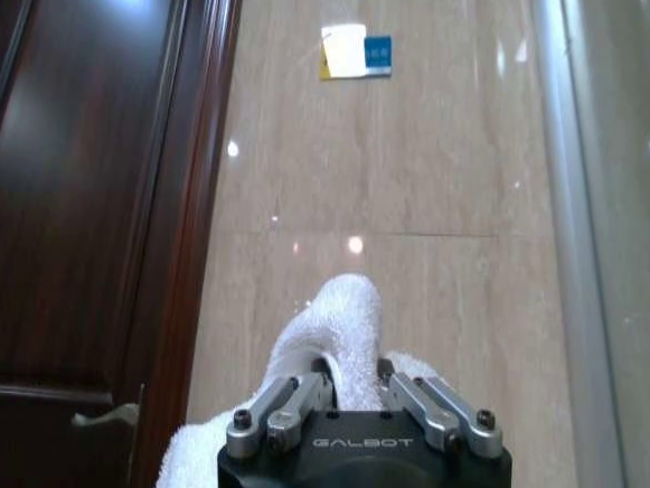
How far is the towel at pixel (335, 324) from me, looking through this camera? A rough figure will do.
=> About 20 centimetres from the camera.
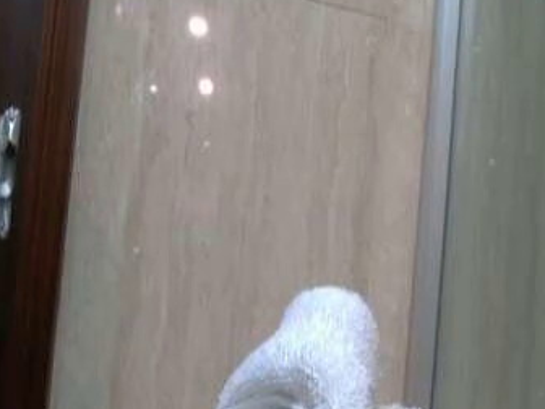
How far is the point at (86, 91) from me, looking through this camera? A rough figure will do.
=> About 78 centimetres from the camera.
